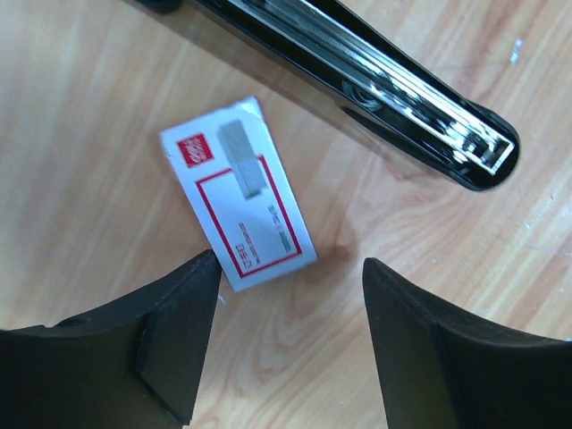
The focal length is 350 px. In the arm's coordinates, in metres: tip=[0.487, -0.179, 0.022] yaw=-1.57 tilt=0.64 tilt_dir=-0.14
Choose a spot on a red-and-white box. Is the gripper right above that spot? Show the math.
Red-and-white box: at (221, 154)
Spot straight below the gripper: (289, 261)
Offset right in the image ≈ -0.027 m
Offset up in the image ≈ 0.046 m
Image right, in the arm's axes = (cos(yaw), sin(yaw)) = (cos(-1.57), sin(-1.57)) = (0.001, -1.000)
Image up, in the arm's axes = (-sin(yaw), cos(yaw)) = (1.000, 0.001)
Move = offset right * image right + offset up * image up = -0.027 * (0.001, -1.000) + 0.046 * (1.000, 0.001) = (0.046, 0.027) m
New position = tip + move = (0.487, -0.179) + (0.046, 0.027) = (0.533, -0.152) m
Length of the move = sqrt(0.046^2 + 0.027^2) = 0.053 m
Lined up (within 0.02 m)? 0.053 >= 0.02, so no
